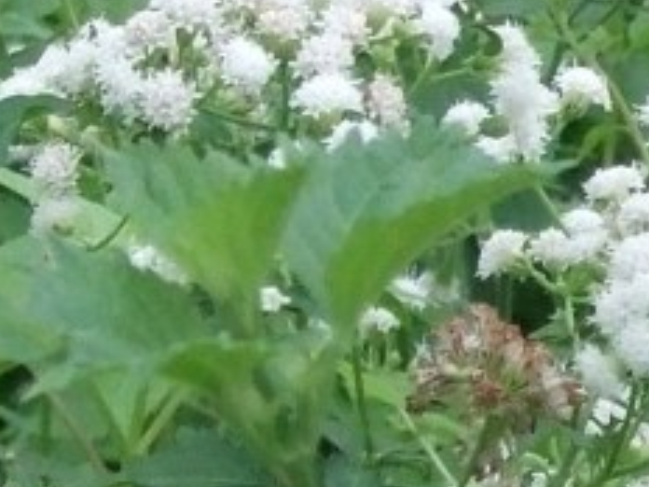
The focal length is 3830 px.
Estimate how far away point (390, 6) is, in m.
0.50
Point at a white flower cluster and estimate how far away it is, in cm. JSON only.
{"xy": [272, 26], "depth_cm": 48.8}
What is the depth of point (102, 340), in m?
0.39
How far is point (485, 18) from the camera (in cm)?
54.8
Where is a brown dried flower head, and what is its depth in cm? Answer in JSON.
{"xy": [493, 373], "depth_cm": 46.5}
